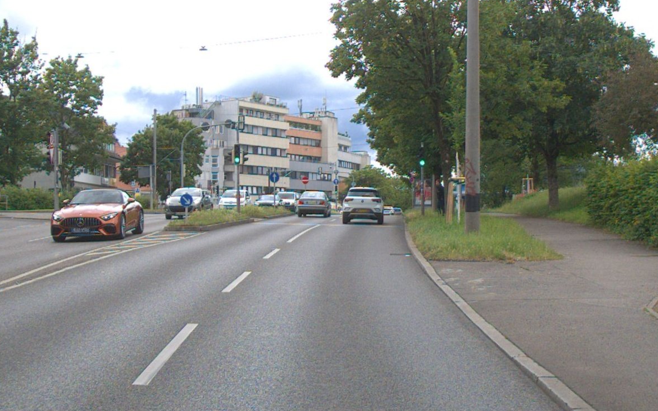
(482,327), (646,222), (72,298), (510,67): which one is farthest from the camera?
(510,67)

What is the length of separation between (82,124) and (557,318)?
72136 mm

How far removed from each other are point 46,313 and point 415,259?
1050 cm

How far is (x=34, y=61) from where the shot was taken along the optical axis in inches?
2795

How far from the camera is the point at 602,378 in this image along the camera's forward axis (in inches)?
279

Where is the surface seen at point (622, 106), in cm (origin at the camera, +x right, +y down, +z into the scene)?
(934, -301, 2875)

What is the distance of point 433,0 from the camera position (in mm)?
31368

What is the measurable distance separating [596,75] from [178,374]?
32.5 meters

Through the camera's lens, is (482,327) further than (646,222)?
No

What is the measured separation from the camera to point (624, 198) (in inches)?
1037

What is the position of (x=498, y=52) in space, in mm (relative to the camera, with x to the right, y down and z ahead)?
(6661, -5753, 35347)

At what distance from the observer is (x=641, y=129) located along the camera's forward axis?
29663 millimetres

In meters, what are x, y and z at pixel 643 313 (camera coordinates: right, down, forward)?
(3.62, 1.19, 10.47)

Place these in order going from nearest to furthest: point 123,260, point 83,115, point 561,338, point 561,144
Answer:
point 561,338 → point 123,260 → point 561,144 → point 83,115

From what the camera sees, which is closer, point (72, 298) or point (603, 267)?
point (72, 298)

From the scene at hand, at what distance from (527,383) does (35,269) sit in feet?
34.7

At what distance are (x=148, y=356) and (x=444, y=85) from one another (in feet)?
84.9

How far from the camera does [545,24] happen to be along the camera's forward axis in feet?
130

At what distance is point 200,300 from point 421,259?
771cm

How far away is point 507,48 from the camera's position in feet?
112

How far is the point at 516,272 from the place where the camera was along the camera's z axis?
15.9 m

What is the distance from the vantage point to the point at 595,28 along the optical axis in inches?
1543

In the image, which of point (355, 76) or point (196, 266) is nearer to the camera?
point (196, 266)
